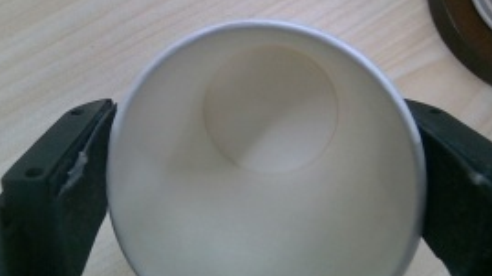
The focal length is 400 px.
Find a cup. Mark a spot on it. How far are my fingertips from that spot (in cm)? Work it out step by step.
Where the fingertips would meet: pixel (246, 125), depth ≈ 11.4 cm
Cup: pixel (267, 167), depth ≈ 13.1 cm
Ahead = object depth - fingertip depth = 13.1 - 11.4 = 1.7 cm
Right of the fingertips ≈ 0.9 cm
Down from the fingertips ≈ 1.5 cm
Total distance = √(ahead² + right² + down²) = √(1.7² + 0.9² + 1.5²) = 2.4 cm
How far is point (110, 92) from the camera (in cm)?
17.8
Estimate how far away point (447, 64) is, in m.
0.191
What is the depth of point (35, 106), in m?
0.175
